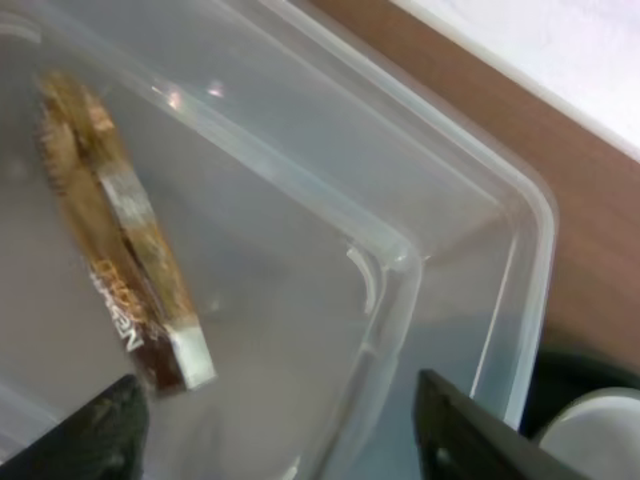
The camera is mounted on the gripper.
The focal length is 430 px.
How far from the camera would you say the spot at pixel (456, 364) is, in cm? Looks like 17.8 cm.
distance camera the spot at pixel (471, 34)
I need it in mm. Its depth is about 385 mm.
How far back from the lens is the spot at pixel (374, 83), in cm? Close to 20.9 cm.
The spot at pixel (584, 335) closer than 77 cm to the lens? Yes
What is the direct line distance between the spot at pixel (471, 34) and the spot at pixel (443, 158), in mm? Around 223 mm.
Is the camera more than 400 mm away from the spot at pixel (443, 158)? No
